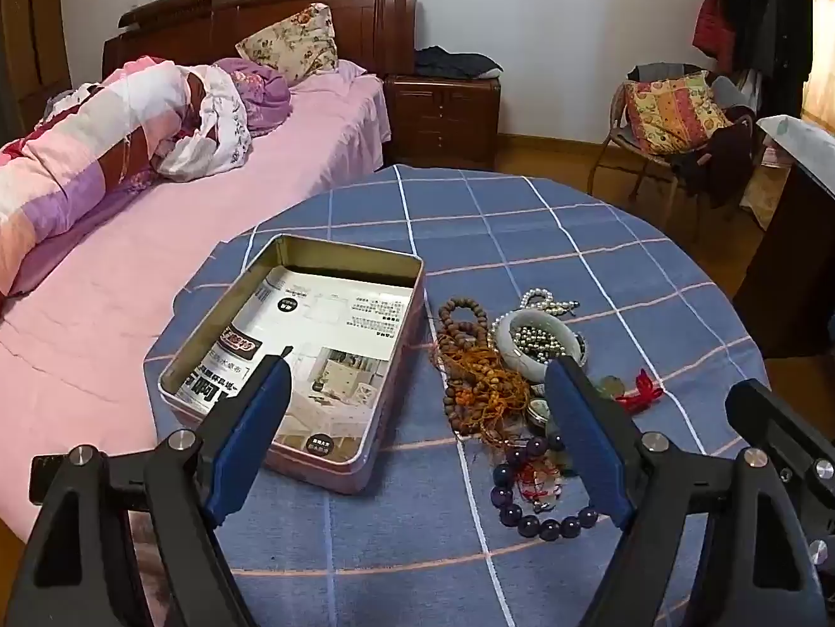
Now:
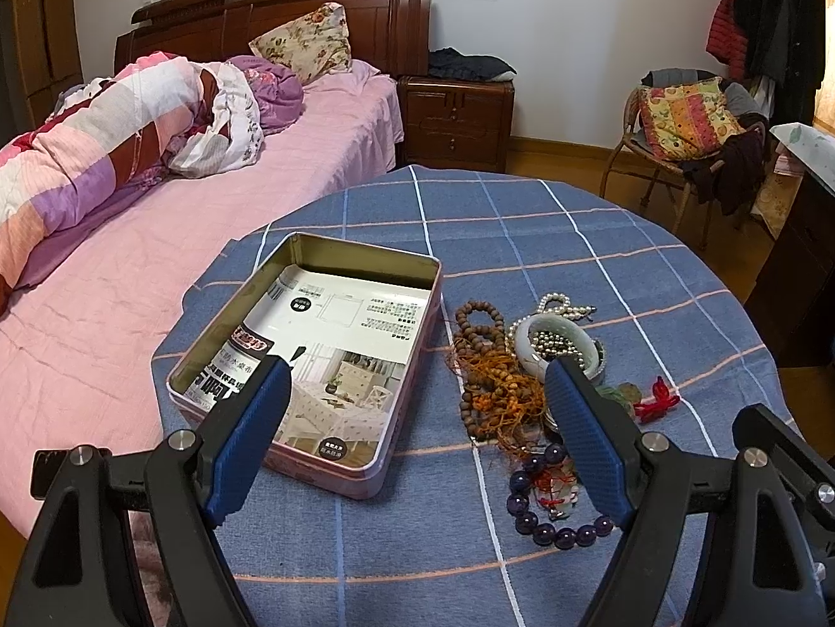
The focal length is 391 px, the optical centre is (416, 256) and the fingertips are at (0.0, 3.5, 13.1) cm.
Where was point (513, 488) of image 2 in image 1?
[497, 480]
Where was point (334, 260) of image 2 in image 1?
[320, 261]
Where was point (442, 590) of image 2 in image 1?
[430, 581]
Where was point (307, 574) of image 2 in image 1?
[297, 567]
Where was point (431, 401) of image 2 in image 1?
[415, 397]
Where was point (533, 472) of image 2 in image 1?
[516, 465]
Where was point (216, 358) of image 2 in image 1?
[206, 359]
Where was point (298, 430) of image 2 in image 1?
[287, 428]
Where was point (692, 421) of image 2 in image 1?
[676, 413]
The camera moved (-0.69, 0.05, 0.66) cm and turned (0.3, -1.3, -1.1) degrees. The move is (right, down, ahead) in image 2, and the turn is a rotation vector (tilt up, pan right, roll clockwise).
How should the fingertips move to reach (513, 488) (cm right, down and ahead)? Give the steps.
In image 1: (497, 480)
Lens distortion: too large to triangulate
Estimated depth ≈ 20.9 cm
Right of the camera ≈ 6.1 cm
Down from the camera ≈ 14.5 cm
Offset = (right, down, depth) - fingertips = (6.1, 14.5, 20.9) - (0.0, 3.5, 13.1) = (6.1, 11.0, 7.8) cm
Would closing now pinch that exact spot? no
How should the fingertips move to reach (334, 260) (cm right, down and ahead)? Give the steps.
In image 1: (320, 261)
Lens distortion: small
With the camera's turn undone = (320, 261) rotated by (-0.3, 1.3, 1.1) degrees = (329, 261)
Parallax in x = 329 - 334 = -5 px, too small to triangulate
Estimated depth ≈ 37.0 cm
Right of the camera = (x - centre x) * depth / focal length = (334 - 416) * 37.0 / 391 = -7.8 cm
Down from the camera = (y - centre y) * depth / focal length = (260 - 256) * 37.0 / 391 = 0.4 cm
Offset = (right, down, depth) - fingertips = (-7.8, 0.4, 37.0) - (0.0, 3.5, 13.1) = (-7.8, -3.1, 23.9) cm
Would closing now pinch that exact spot? no
